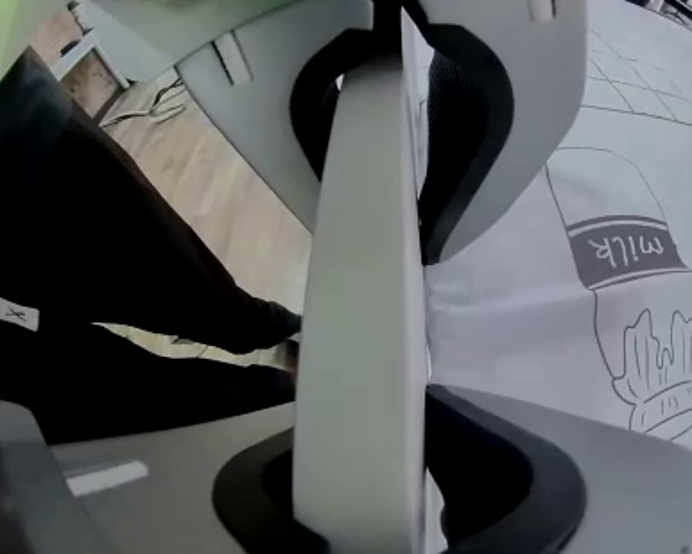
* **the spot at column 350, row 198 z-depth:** 6.5 cm
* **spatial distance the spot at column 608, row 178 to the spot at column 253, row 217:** 112.7 cm
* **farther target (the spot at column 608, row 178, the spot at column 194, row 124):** The spot at column 194, row 124
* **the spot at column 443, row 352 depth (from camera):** 11.4 cm
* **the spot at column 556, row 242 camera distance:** 11.5 cm
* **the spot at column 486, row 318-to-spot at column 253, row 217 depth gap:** 97.3 cm
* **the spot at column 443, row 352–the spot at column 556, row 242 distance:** 8.5 cm
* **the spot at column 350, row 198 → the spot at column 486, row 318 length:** 8.9 cm
